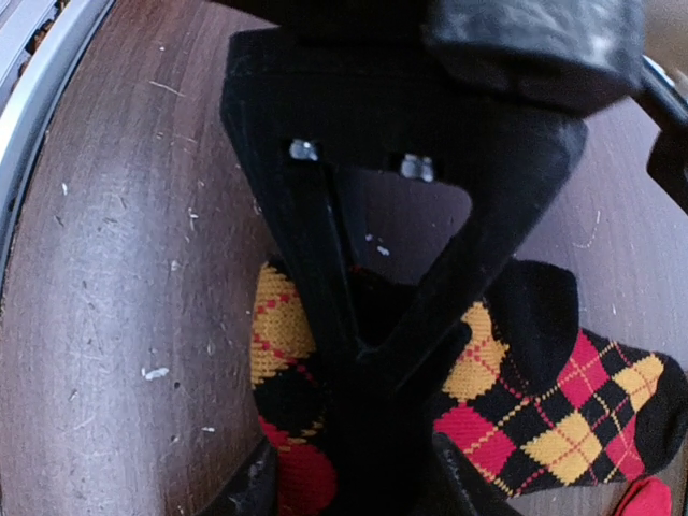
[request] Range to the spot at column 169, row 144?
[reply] about 11 cm
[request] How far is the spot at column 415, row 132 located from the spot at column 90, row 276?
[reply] about 10 cm
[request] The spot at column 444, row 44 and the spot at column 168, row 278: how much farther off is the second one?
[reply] about 7 cm
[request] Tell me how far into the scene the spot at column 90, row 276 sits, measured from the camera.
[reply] about 9 cm
